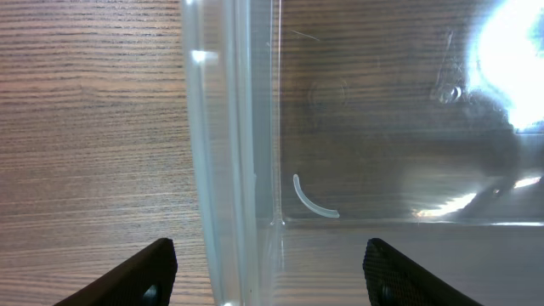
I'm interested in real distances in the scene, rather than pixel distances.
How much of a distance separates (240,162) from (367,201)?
0.261 feet

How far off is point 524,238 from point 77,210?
283 mm

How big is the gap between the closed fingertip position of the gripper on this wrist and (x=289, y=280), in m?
0.111

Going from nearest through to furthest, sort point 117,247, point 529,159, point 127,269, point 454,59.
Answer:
1. point 127,269
2. point 454,59
3. point 529,159
4. point 117,247

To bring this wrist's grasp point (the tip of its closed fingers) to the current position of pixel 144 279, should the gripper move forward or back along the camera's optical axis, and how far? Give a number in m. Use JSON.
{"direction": "back", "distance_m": 0.022}

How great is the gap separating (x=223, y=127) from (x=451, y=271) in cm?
18.1

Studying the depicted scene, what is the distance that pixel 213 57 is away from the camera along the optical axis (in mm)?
135

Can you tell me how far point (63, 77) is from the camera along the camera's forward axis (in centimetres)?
13.9

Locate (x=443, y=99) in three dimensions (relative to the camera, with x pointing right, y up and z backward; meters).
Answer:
(0.088, 0.028, -0.141)

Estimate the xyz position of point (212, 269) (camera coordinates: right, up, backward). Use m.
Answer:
(-0.040, -0.079, -0.187)

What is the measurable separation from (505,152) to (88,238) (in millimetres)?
257

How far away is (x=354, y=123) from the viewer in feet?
0.482

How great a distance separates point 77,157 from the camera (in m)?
0.156

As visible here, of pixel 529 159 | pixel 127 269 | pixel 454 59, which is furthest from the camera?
pixel 529 159

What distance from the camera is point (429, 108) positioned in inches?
5.64

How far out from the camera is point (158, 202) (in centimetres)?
16.7

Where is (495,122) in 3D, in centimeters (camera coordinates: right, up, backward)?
(11.9, 1.7, -14.6)

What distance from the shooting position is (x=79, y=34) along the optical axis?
0.430 ft

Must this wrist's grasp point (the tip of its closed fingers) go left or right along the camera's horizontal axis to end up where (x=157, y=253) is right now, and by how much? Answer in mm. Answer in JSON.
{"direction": "left", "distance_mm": 33}

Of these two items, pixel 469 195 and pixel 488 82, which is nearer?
pixel 488 82

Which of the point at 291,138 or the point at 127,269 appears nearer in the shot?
the point at 127,269

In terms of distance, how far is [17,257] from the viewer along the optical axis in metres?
0.184

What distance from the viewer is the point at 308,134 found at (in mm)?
150

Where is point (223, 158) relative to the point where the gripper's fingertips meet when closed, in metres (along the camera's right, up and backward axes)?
(-0.027, 0.031, -0.060)

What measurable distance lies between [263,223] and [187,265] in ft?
0.208

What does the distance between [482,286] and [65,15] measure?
299 millimetres

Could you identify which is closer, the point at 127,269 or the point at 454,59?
the point at 127,269
